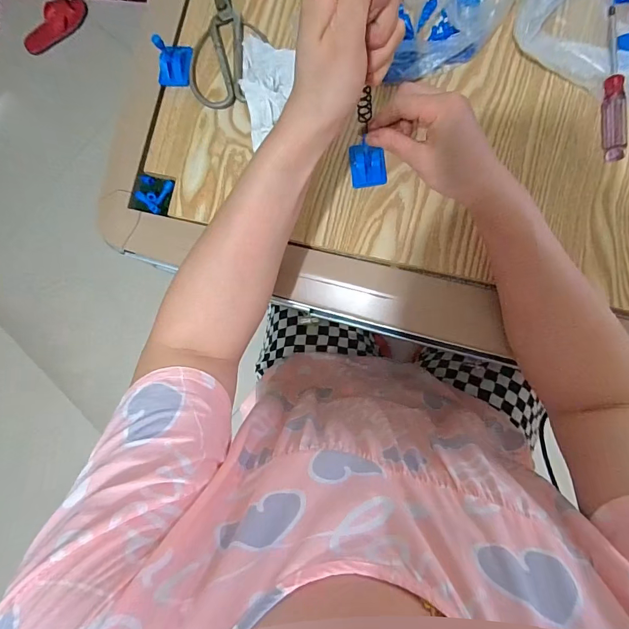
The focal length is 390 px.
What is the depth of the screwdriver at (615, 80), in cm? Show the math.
Opposite edges: (614, 0), (614, 161)
True size across the view ≈ 15.0 cm
Apparent size = 161 − 0 = 161 px
Distance from the camera = focal length × true size / apparent size = 390 × 15.0 / 161 = 36.3 cm
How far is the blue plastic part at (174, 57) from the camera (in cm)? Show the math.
Opposite edges: (160, 36), (160, 86)
True size across the view ≈ 5.3 cm
Apparent size = 86 − 36 = 50 px
Distance from the camera = focal length × true size / apparent size = 390 × 5.3 / 50 = 41.3 cm
